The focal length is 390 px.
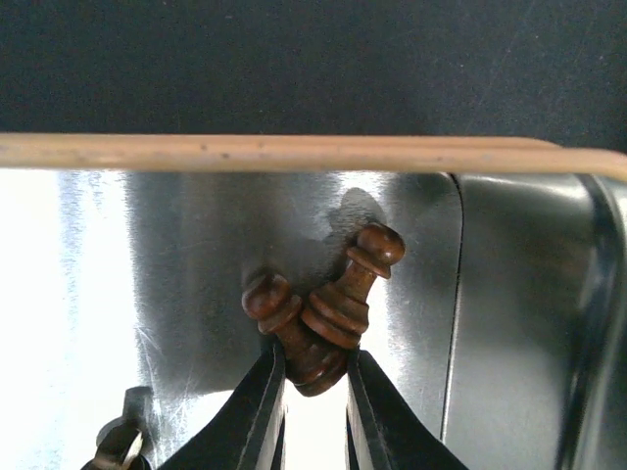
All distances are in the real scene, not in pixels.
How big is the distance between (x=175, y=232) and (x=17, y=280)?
0.115 ft

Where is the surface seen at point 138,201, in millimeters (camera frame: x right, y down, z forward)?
(-38, -8, 82)

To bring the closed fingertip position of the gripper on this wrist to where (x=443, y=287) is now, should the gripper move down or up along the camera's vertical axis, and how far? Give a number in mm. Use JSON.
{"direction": "up", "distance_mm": 20}

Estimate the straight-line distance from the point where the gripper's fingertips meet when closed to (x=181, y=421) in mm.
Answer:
37

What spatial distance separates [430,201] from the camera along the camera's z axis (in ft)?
0.31

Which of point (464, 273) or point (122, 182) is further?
point (464, 273)

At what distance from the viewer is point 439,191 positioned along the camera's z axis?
0.313 ft

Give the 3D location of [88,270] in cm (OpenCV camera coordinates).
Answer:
(-5.0, 0.7, 8.4)

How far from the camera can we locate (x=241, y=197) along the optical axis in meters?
0.09

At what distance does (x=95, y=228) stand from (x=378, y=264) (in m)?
0.06

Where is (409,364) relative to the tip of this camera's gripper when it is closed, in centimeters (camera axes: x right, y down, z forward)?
(2.6, 0.2, 1.0)

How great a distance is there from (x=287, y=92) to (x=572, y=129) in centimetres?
7.6

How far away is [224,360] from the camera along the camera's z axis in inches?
3.76

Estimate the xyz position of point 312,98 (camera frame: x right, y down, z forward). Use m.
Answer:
(-0.001, -0.032, 0.087)

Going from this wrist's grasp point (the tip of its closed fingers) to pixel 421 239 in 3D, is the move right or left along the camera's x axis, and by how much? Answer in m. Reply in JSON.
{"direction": "right", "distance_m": 0.026}

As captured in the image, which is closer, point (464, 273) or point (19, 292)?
point (19, 292)

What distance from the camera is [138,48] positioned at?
7.8cm

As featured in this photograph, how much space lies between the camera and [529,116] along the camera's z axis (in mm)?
98

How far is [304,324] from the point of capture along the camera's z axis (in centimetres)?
9.3

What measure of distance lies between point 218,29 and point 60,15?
0.03 meters

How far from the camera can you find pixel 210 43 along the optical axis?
81 millimetres

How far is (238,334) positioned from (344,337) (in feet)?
0.09

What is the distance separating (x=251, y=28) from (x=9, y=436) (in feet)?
0.36

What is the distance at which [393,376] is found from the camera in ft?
0.35
